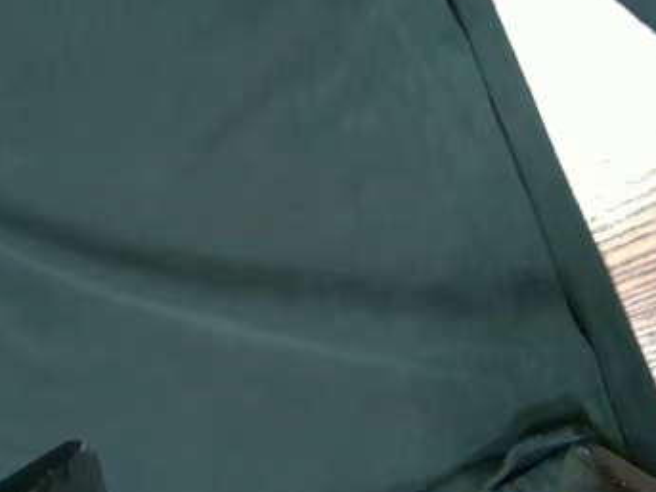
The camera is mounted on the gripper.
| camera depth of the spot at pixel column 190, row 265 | 28.4 cm |
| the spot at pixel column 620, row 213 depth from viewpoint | 20.2 cm |
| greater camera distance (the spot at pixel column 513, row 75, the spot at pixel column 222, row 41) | The spot at pixel column 222, row 41 |
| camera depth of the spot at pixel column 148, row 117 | 27.8 cm |
